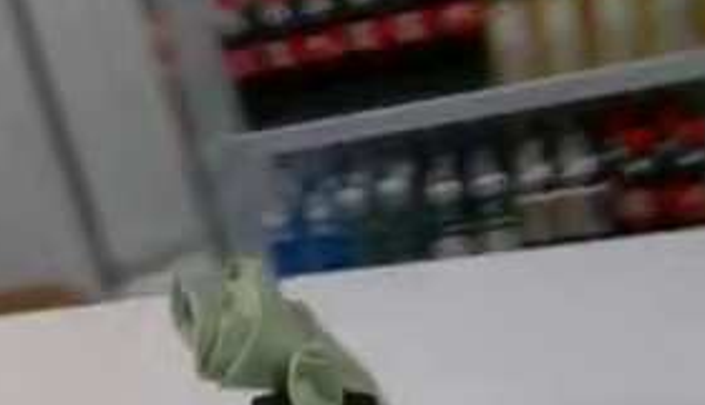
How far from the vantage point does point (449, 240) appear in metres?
1.399

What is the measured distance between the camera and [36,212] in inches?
87.11

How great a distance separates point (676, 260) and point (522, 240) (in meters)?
0.811

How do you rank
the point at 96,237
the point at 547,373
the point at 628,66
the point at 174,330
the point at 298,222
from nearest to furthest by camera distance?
the point at 547,373 → the point at 174,330 → the point at 628,66 → the point at 298,222 → the point at 96,237

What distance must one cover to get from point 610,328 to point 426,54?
84.1cm

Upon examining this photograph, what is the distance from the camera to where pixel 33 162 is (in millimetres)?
2149

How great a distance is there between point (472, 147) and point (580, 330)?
3.254 ft

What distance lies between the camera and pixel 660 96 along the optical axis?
144.1cm

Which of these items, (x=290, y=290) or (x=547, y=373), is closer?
(x=547, y=373)

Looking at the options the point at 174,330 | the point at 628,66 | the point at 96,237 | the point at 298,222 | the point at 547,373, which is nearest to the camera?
the point at 547,373

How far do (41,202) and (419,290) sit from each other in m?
1.824

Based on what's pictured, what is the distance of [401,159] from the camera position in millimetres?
1482

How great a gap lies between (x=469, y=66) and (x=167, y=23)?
0.476 meters

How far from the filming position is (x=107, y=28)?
1.979m

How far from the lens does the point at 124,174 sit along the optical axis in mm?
2134

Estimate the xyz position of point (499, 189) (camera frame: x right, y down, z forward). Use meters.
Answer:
(0.230, -0.020, 1.359)

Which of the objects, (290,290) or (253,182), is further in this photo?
(253,182)

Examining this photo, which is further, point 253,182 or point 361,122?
point 253,182

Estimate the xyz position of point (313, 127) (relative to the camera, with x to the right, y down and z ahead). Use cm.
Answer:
(-6.6, -12.0, 132.9)

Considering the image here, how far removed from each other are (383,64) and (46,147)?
1178 millimetres

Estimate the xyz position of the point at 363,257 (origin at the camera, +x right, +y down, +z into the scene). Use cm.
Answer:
(1.5, 9.4, 142.1)

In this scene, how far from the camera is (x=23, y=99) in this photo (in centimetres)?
207.4

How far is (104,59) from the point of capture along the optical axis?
79.14 inches
